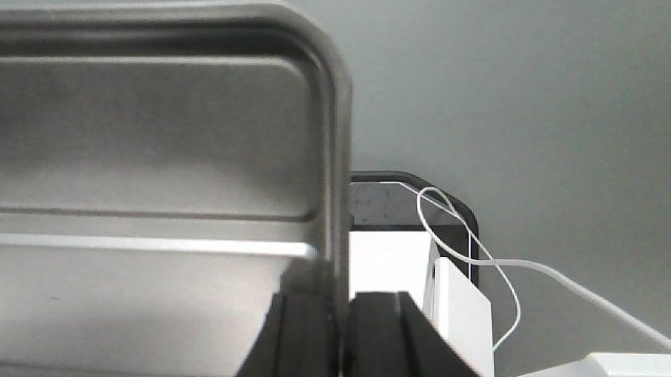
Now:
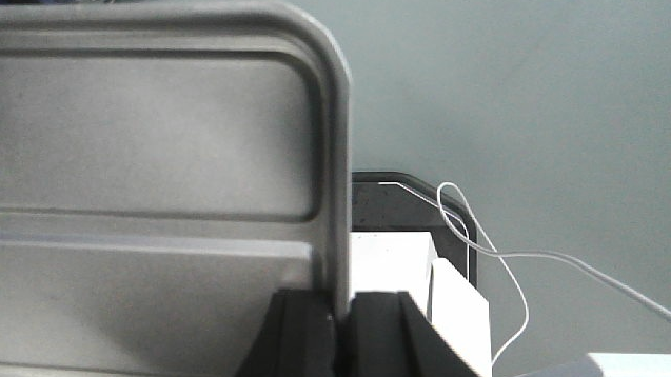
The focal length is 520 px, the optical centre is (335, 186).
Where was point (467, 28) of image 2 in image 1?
[469, 28]
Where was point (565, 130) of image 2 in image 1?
[567, 129]
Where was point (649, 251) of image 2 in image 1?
[651, 250]
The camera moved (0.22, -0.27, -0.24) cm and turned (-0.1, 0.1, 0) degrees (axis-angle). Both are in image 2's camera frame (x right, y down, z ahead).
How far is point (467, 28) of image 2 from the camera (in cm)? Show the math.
Same point in image 1: (469, 28)
Lens distortion: small
Without the rotation = (469, 28) rotated by (0.1, -0.1, 0) degrees = (468, 27)
Parallax in x = 468 − 467 = 1 px, too small to triangulate
Estimated depth ≈ 92.6 cm
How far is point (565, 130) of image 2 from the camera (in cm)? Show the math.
Same point in image 1: (567, 129)
Lens distortion: small
Without the rotation = (567, 129) rotated by (0.1, -0.1, 0) degrees = (566, 128)
Parallax in y = 128 − 130 = -2 px, too small to triangulate
Estimated depth ≈ 92.2 cm
